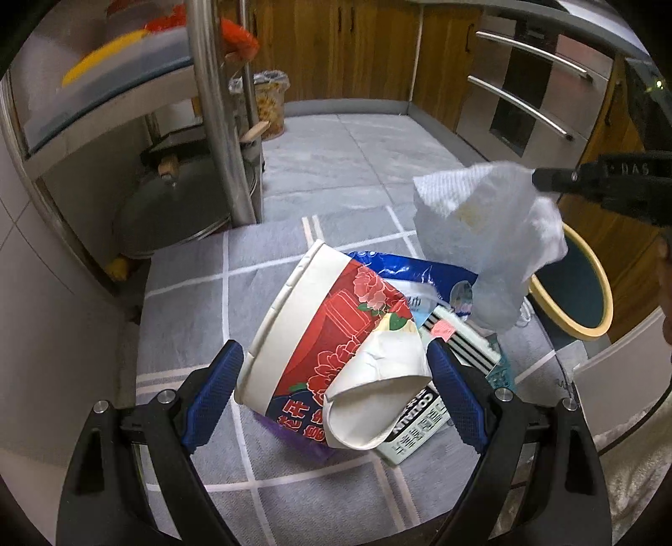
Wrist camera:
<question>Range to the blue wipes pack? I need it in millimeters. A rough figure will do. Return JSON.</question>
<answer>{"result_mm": 235}</answer>
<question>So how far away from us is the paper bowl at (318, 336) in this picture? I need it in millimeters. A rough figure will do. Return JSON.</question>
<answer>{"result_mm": 104}</answer>
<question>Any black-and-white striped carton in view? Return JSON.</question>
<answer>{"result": true}</answer>
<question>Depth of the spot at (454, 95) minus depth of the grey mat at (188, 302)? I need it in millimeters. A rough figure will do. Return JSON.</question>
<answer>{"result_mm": 563}</answer>
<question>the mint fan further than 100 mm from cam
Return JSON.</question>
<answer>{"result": null}</answer>
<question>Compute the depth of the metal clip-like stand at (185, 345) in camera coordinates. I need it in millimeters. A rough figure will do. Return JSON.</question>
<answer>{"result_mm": null}</answer>
